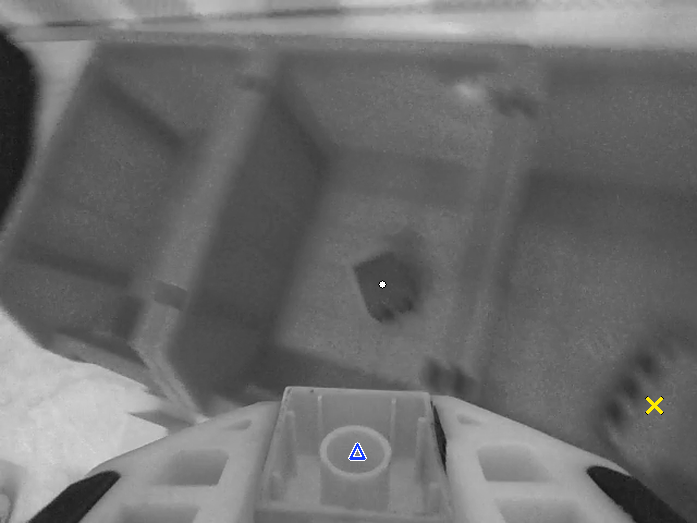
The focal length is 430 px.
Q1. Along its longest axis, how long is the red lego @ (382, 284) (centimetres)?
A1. About 4.7 cm

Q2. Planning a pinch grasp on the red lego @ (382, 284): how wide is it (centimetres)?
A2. About 3.3 cm

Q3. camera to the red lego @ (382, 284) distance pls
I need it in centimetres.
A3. About 28.0 cm

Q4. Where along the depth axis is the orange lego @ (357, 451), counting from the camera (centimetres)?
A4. About 7.8 cm

